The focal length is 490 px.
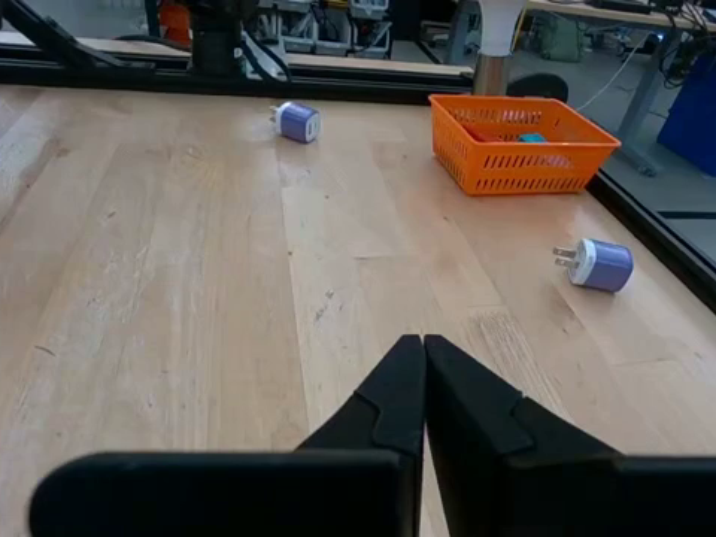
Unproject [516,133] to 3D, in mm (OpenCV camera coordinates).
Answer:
(175, -148, 525)

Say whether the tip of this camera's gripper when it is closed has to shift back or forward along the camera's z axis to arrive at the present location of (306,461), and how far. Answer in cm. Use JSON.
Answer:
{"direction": "back", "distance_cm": 7.4}

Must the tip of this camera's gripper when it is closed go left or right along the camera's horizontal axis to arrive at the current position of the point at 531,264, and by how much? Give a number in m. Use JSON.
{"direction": "right", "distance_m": 0.118}

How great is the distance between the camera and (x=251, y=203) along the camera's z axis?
0.39 meters

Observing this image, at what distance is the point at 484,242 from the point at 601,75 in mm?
4049

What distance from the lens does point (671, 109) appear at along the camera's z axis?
9.068 ft

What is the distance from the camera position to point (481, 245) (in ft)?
1.24

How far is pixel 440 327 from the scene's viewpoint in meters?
0.30

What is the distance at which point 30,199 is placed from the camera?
0.36 metres

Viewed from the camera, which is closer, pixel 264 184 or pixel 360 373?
pixel 360 373

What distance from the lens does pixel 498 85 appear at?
0.54 metres

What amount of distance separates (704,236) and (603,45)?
109.42 inches

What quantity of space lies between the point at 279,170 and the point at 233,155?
48 mm

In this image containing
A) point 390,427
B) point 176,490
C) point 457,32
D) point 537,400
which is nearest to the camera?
point 176,490

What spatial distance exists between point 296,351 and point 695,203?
105.89 inches

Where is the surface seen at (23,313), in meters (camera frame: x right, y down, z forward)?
(-0.187, 0.025, 0.274)

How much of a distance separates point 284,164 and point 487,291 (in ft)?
0.73

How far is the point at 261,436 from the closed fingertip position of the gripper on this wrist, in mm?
148

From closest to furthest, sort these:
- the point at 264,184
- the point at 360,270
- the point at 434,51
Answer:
the point at 360,270, the point at 264,184, the point at 434,51

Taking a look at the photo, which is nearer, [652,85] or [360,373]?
[360,373]

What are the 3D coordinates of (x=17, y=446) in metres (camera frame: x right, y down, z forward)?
(-0.149, 0.078, 0.214)

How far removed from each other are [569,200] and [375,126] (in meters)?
0.23

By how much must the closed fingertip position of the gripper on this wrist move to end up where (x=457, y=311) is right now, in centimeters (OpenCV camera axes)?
(5.1, 0.9, 20.5)

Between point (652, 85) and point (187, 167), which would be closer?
point (187, 167)

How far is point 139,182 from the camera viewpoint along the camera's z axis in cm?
39.5

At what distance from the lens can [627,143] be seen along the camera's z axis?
2679 millimetres

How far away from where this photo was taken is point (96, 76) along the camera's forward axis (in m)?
0.53
